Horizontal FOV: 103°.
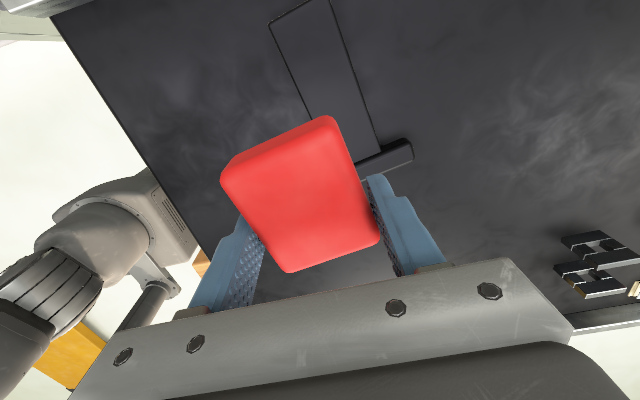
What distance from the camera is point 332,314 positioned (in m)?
0.062

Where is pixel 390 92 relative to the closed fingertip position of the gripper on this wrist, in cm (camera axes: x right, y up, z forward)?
(11.9, 17.9, 26.6)

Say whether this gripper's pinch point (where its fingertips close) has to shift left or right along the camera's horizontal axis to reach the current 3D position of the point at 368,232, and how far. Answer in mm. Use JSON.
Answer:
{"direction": "right", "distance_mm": 27}

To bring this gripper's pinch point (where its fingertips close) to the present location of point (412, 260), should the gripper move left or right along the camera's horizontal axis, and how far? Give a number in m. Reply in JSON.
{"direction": "right", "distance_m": 0.034}

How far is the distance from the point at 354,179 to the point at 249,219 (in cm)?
5.4

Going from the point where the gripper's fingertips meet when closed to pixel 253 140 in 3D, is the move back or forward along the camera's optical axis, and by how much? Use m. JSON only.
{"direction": "forward", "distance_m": 0.303}

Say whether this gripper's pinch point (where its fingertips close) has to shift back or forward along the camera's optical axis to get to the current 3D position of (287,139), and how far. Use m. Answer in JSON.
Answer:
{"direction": "back", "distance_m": 0.041}

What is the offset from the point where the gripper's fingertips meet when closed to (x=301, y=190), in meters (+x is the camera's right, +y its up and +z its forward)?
(-0.006, 0.006, -0.038)

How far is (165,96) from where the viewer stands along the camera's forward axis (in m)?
0.418

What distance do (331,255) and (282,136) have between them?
66 millimetres

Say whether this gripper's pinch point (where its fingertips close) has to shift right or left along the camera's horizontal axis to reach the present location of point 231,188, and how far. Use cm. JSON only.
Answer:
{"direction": "left", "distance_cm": 3.7}

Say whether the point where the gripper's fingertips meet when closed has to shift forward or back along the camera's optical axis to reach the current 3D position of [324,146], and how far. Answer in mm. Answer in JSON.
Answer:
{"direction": "back", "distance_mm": 48}

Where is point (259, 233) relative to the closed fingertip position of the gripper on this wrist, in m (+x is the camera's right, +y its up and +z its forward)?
(-0.028, -0.015, -0.025)

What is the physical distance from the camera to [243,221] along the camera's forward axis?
0.137 metres

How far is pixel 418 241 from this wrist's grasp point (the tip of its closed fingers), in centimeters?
7.5

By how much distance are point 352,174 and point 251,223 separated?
55mm

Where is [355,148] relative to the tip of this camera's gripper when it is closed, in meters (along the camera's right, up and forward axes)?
(0.064, 0.090, 0.283)

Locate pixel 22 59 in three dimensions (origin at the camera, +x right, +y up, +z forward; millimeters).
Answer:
(-1304, 616, 1119)

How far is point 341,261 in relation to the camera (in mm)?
611

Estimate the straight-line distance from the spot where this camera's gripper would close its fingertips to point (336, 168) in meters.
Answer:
0.047
